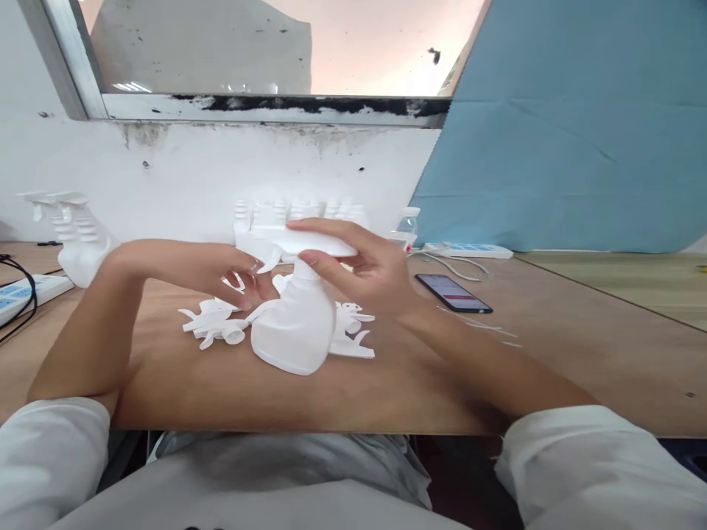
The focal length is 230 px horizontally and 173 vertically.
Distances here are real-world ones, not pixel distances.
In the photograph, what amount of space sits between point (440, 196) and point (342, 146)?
344 mm

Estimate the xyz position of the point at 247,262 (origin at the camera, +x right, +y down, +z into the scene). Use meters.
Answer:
(-0.097, -0.004, 0.204)

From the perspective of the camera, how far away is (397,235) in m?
0.553

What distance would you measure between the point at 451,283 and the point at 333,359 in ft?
1.317

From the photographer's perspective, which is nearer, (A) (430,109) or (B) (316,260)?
(B) (316,260)

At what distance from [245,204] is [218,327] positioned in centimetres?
42.1

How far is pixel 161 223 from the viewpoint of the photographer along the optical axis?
55.1 centimetres

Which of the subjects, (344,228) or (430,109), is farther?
(430,109)

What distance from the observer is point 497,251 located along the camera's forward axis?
0.920 m

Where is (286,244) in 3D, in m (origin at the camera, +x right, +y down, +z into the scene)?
(-0.052, -0.023, 0.186)

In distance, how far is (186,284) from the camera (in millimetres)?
166

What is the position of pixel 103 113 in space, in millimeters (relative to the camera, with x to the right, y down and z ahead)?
(-573, -490, 395)

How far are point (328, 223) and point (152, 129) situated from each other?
636mm

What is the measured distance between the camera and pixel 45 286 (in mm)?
287

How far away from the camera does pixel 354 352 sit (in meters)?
0.356

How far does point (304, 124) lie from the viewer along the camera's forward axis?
56.8 centimetres

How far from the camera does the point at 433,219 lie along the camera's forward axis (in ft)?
2.807

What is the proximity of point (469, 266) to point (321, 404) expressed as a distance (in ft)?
2.098

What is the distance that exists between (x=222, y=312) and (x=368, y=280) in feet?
0.985

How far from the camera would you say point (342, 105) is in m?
0.587
